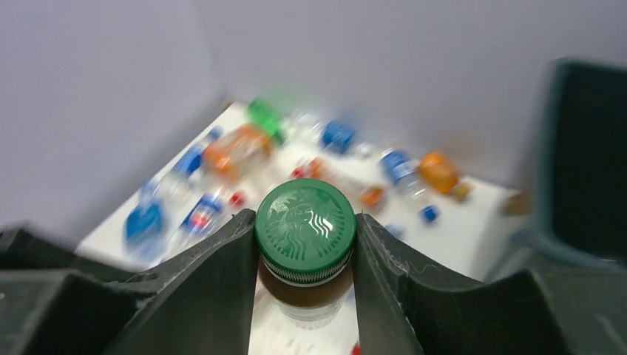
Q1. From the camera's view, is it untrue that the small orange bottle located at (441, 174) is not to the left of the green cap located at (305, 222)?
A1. No

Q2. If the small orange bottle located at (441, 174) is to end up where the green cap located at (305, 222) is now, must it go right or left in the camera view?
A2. Left

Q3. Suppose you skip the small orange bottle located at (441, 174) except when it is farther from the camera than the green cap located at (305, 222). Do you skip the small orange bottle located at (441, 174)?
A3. No

